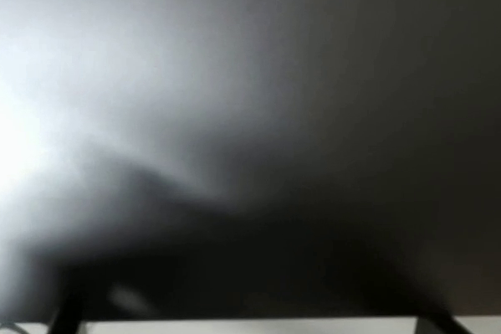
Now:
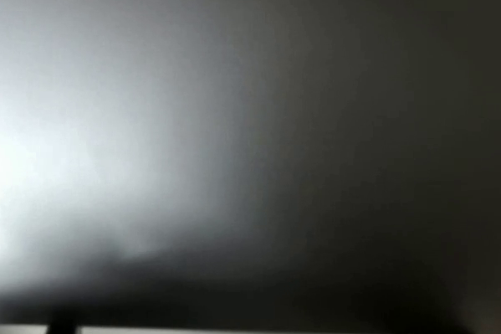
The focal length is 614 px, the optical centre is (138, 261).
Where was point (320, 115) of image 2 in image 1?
out of view
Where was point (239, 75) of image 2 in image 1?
out of view
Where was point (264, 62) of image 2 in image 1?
out of view
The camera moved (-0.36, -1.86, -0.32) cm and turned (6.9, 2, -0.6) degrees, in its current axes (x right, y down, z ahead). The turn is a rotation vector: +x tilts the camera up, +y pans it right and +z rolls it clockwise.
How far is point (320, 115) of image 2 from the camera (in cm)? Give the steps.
Match in image 1: out of view, so can't triangulate
Depth ≈ 12.2 cm
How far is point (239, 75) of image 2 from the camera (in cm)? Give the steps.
Match in image 1: out of view, so can't triangulate
Depth ≈ 12.0 cm
